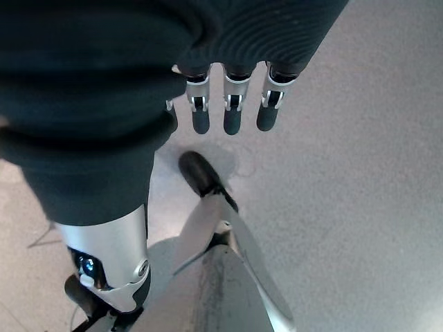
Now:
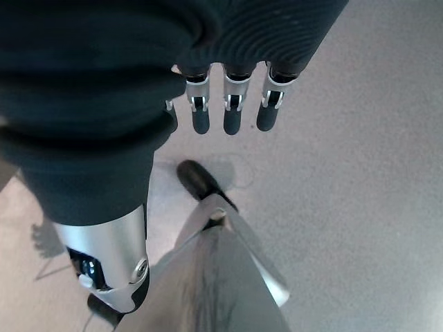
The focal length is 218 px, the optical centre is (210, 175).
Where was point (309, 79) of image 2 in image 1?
[330, 78]
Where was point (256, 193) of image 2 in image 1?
[259, 192]
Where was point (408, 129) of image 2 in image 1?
[428, 143]
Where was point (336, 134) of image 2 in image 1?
[351, 139]
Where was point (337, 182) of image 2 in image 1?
[345, 190]
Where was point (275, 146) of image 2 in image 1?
[285, 146]
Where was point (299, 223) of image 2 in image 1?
[300, 228]
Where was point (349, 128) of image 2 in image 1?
[365, 135]
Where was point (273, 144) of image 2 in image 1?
[283, 143]
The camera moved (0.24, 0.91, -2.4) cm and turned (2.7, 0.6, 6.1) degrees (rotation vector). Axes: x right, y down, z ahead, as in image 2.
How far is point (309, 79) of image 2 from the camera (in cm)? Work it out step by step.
In image 1: (330, 78)
Lens distortion: small
Corrected for the turn = (330, 78) rotated by (-2.7, -0.6, -6.1) degrees = (314, 79)
Shift in x = 314 - 309 = 5 px, too small to triangulate
Depth: about 56.5 cm
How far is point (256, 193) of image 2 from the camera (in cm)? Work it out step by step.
In image 1: (259, 192)
Lens distortion: small
Corrected for the turn = (259, 192) rotated by (-2.7, -0.6, -6.1) degrees = (259, 197)
Shift in y = 197 - 193 = 4 px, too small to triangulate
Depth: about 55.2 cm
